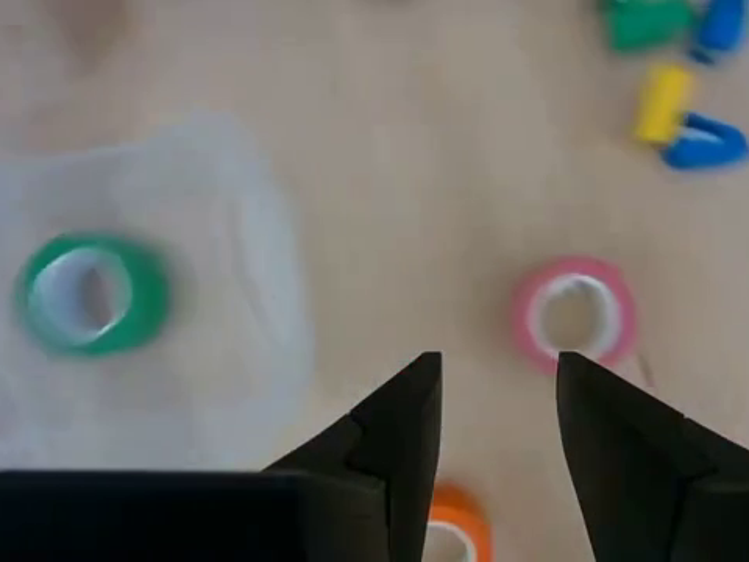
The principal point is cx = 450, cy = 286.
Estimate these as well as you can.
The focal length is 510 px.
Determine the vector, in inches, from the camera's origin to the green roll, with components along x right, y down, z forward.
-7.5, 0.8, 10.2

quick one: x, y, z of the orange tape from the camera in inches? axes x right, y down, z forward.
0.1, 4.5, 9.9

